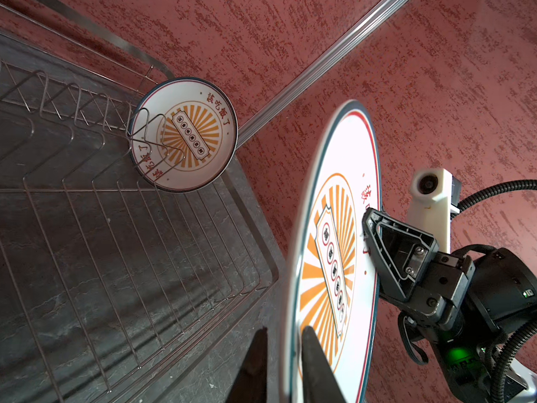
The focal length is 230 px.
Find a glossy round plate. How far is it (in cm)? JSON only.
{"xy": [182, 130], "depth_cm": 38.6}
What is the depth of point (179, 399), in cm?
27.1
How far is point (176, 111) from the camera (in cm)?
39.0
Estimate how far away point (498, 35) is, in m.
0.572
